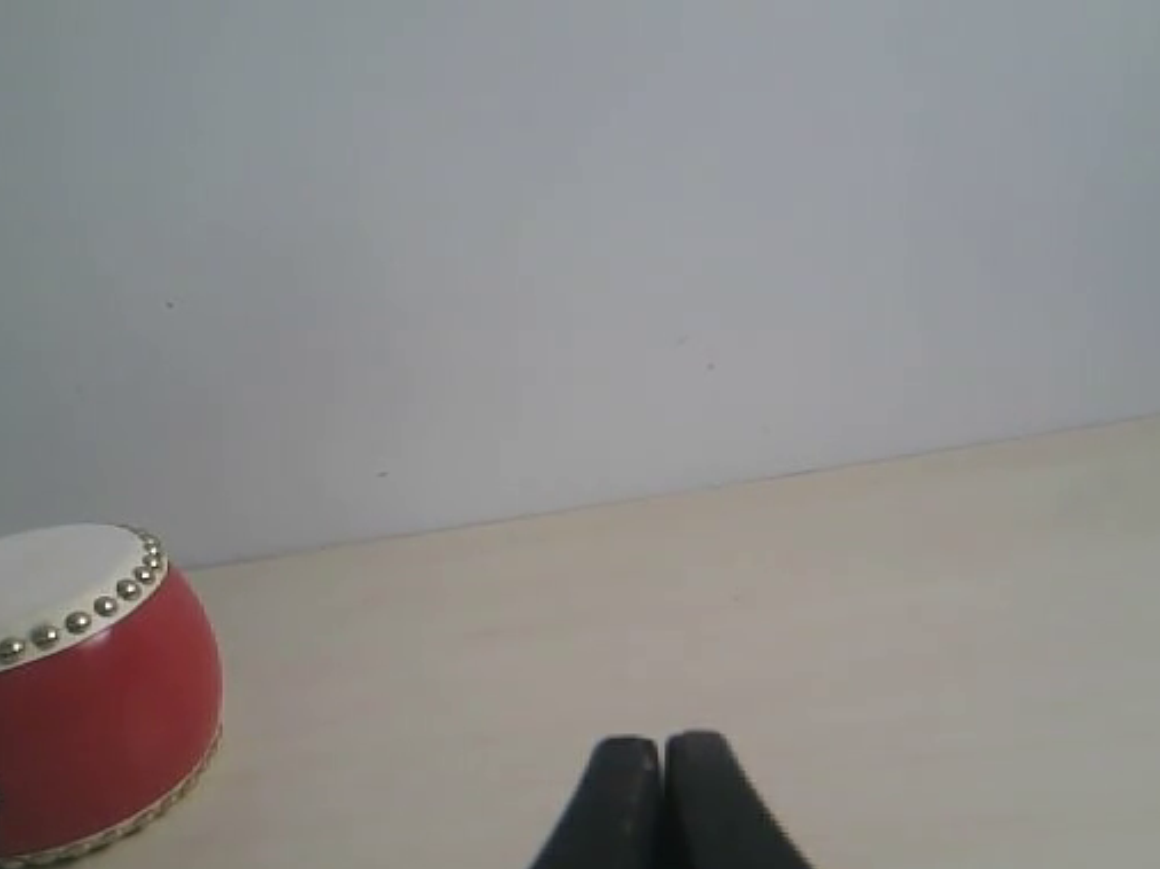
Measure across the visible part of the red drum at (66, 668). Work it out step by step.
Actual size: about 13.6 cm
Edge pixels: (66, 528), (66, 856)
Size in the image = 856 - 528 = 328 px
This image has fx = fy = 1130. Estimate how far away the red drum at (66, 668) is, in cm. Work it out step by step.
Distance from the camera = focal length * actual size / size in the image = 1130 * 13.6 / 328 = 46.9 cm
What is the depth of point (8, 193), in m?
0.579
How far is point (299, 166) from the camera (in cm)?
58.7
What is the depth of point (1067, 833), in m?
0.405
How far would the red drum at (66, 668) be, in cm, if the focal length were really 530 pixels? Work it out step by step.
Distance from the camera = focal length * actual size / size in the image = 530 * 13.6 / 328 = 22.0 cm
